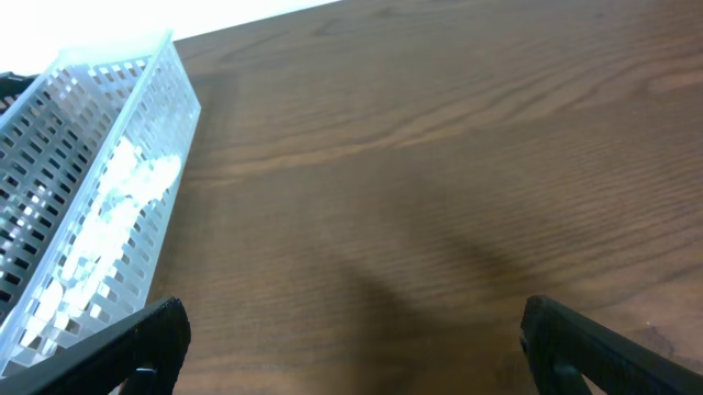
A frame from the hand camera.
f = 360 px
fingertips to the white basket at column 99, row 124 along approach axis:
12 in
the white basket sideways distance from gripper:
left: 11 in
